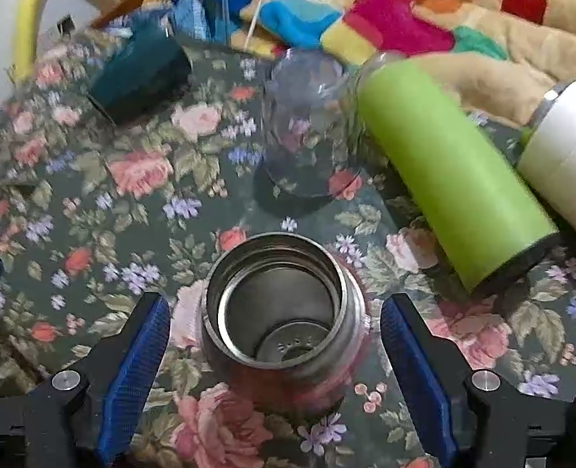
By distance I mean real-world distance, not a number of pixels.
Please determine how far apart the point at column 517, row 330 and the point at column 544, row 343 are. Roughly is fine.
23 mm
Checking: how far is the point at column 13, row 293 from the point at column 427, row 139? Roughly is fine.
333 mm
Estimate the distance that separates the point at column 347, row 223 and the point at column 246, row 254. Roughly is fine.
153 mm
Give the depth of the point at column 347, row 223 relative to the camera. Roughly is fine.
271 mm
